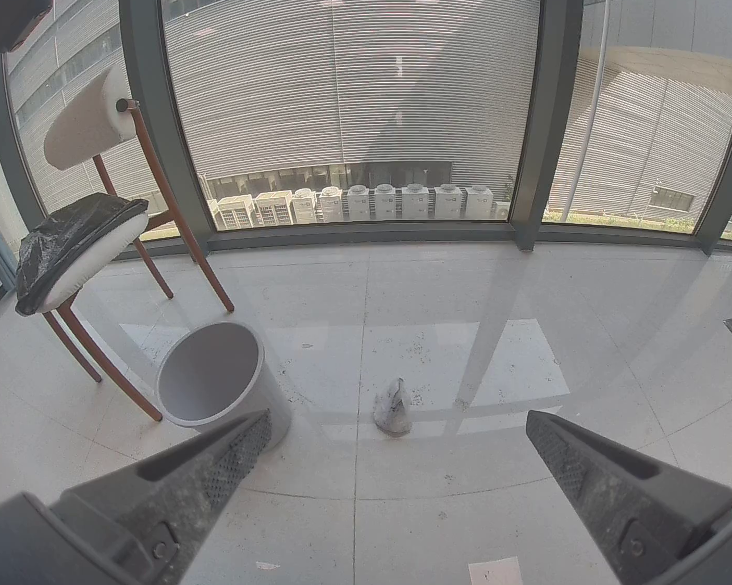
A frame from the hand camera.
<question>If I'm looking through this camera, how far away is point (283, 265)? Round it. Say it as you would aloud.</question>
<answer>one hundred eight centimetres</answer>
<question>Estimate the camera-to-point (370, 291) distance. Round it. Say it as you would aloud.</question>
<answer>ninety-two centimetres</answer>
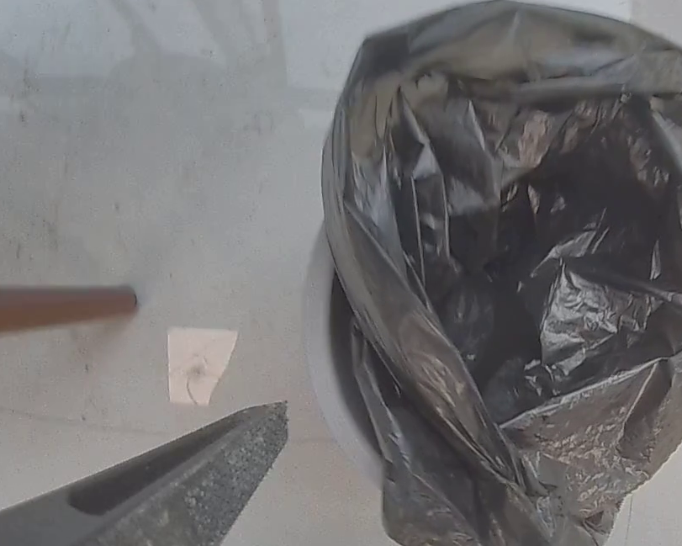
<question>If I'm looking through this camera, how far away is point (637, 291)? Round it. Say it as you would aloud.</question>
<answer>twenty centimetres</answer>
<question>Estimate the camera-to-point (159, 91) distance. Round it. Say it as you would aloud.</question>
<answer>forty-one centimetres</answer>
